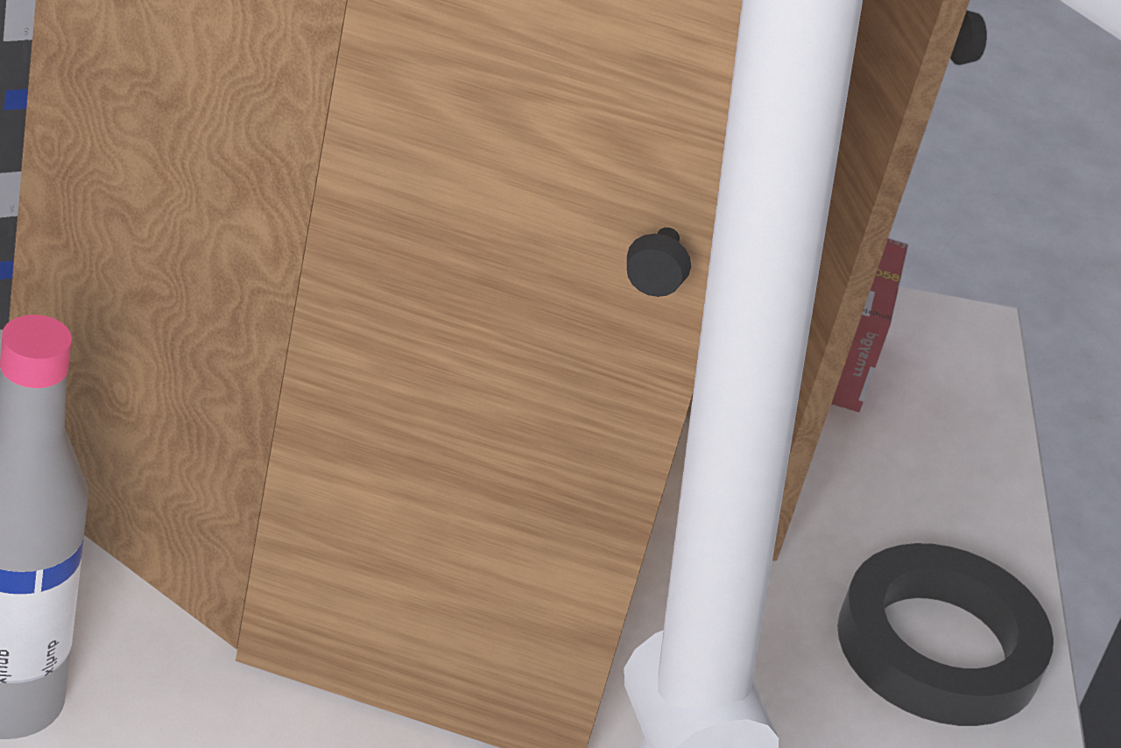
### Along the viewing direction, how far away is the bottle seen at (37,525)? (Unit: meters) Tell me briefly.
Maybe 1.21 m.

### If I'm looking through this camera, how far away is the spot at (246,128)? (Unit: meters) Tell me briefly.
1.19 m.

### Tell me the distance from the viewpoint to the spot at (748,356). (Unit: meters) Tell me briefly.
About 0.98 m.

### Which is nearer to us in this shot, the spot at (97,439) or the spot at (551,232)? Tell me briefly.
The spot at (551,232) is closer to the camera.

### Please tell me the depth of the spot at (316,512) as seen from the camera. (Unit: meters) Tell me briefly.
That's 1.28 m.

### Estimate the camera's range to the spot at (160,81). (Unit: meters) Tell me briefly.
Approximately 1.22 m.

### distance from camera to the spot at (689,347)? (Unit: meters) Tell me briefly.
Close to 1.17 m.

